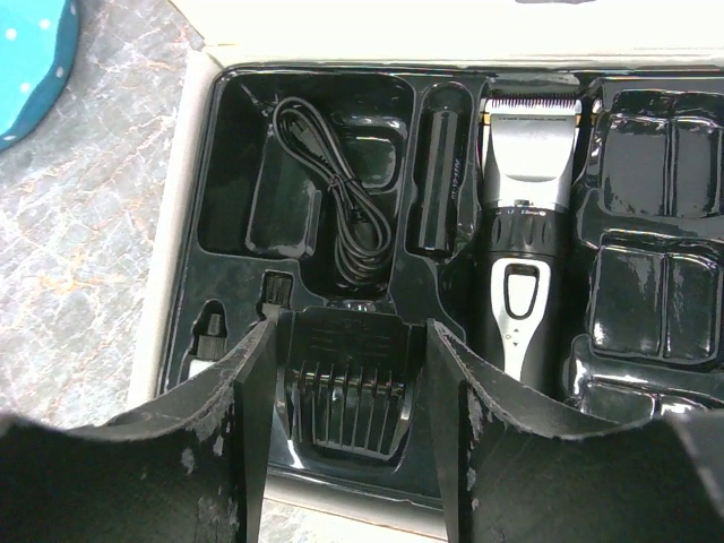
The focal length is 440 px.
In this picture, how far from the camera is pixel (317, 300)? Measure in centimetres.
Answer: 20.3cm.
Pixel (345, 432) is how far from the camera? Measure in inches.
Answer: 5.6in.
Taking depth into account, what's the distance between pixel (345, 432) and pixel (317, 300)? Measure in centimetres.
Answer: 7.4cm.
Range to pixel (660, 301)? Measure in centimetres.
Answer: 17.9cm.
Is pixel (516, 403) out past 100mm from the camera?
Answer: Nope.
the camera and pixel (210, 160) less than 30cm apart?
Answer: Yep.
